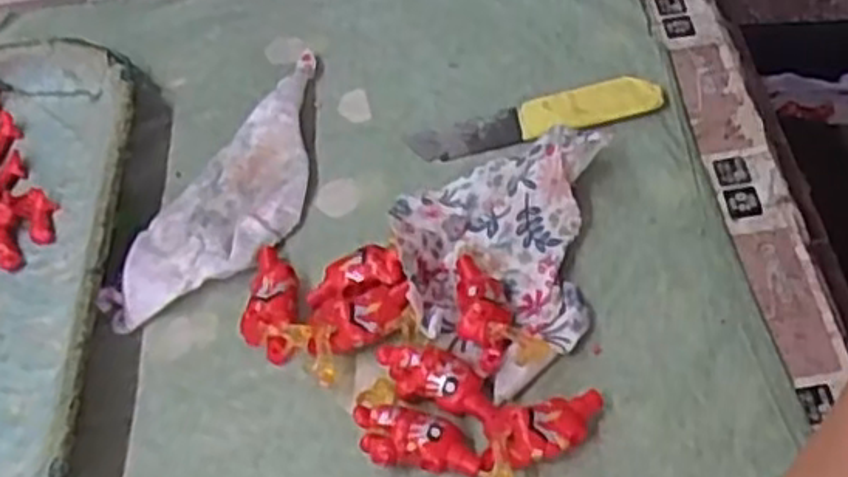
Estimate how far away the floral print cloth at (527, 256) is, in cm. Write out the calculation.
Opposite edges: (499, 156), (497, 401)
Real span across the line of sight ≈ 8.8 cm
Span in pixels = sqrt((499 - 497)^2 + (401 - 156)^2) = 245 px
Focal length ≈ 950 px
Distance from the camera = focal length * real span / span in pixels = 950 * 8.8 / 245 = 34.1 cm
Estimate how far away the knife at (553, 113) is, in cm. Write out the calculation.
Opposite edges: (412, 150), (662, 88)
Real span across the line of sight ≈ 10.5 cm
Span in pixels = sqrt((662 - 412)^2 + (150 - 88)^2) = 258 px
Distance from the camera = focal length * real span / span in pixels = 950 * 10.5 / 258 = 38.7 cm
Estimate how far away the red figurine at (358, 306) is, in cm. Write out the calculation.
Opposite edges: (361, 247), (361, 350)
Real span across the line of sight ≈ 3.6 cm
Span in pixels = 350 - 247 = 103 px
Distance from the camera = focal length * real span / span in pixels = 950 * 3.6 / 103 = 33.2 cm
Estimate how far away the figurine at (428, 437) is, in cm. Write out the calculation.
Opposite edges: (358, 443), (486, 462)
Real span across the line of sight ≈ 4.1 cm
Span in pixels = sqrt((486 - 358)^2 + (462 - 443)^2) = 129 px
Distance from the camera = focal length * real span / span in pixels = 950 * 4.1 / 129 = 30.2 cm
